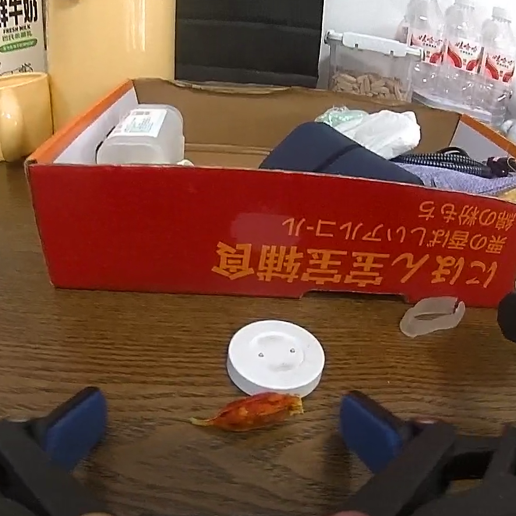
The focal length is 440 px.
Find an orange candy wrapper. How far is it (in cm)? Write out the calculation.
Position in the image: (247, 411)
Edges: (198, 425), (302, 401)
Size in the image = √((302 − 198)² + (425 − 401)²) = 107 px
Physical size ≈ 4.0 cm
Distance from the camera = focal length × physical size ÷ size in the image = 440 × 4.0 ÷ 107 = 16.4 cm
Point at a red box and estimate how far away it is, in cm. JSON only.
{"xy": [228, 227], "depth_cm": 19.5}
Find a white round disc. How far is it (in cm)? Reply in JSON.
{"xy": [276, 361], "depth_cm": 17.7}
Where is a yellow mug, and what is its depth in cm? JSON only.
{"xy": [6, 120], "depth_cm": 32.7}
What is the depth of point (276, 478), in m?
0.143
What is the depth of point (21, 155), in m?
0.365
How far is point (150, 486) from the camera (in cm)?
13.8
